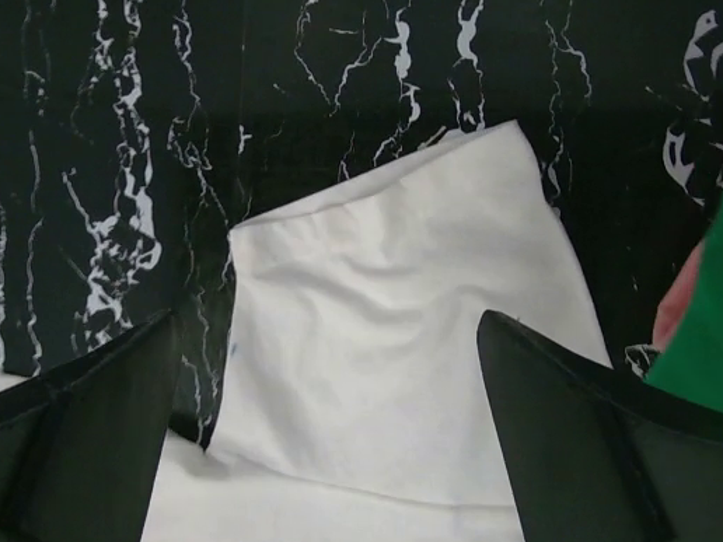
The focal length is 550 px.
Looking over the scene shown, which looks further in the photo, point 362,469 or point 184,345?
point 184,345

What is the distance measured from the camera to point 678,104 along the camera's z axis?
257 millimetres

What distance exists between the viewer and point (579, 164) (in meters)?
0.272

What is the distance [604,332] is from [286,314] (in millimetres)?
169

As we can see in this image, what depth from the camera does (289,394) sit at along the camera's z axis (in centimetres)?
32.6

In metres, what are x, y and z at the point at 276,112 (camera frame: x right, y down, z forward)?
(-0.049, -0.090, 0.309)

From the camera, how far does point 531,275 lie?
281mm

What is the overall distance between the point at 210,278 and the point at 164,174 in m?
0.071

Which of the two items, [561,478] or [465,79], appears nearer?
[561,478]

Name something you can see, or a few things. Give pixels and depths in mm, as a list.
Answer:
- sleeve [400, 331]: 304 mm

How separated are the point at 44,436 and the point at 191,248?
26.7 cm

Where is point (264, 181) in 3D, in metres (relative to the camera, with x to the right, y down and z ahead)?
(-0.057, -0.052, 0.316)

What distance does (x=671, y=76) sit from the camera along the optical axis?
0.840 feet

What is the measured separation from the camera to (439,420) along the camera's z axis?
30.6 centimetres

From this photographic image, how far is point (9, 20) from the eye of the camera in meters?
0.348

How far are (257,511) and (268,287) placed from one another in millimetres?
143

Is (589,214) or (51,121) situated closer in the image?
(589,214)

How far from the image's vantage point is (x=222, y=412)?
336mm
